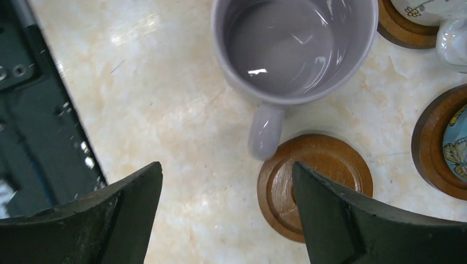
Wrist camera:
true width of the glossy handle near (x=268, y=117) = 19 mm
depth to the glossy handle near (x=268, y=117) = 144 mm
